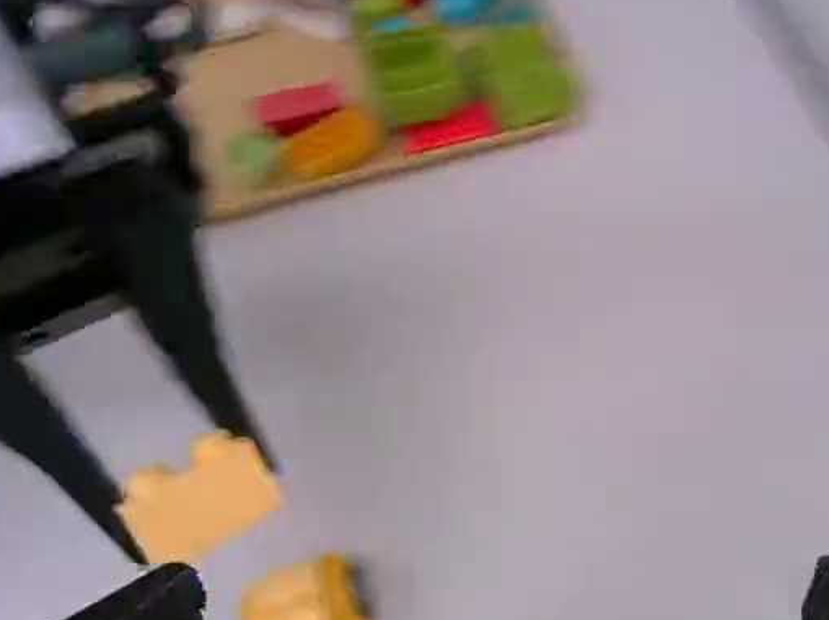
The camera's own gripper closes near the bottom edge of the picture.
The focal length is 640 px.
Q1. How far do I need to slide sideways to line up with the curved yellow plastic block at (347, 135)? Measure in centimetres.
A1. left by 11.2

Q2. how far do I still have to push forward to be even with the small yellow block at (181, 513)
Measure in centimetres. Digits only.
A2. 5.1

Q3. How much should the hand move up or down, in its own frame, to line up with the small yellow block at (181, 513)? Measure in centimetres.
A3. down by 2.7

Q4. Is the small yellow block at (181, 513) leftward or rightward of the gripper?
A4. left

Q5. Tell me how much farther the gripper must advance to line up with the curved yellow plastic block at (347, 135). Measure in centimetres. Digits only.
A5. 40.1

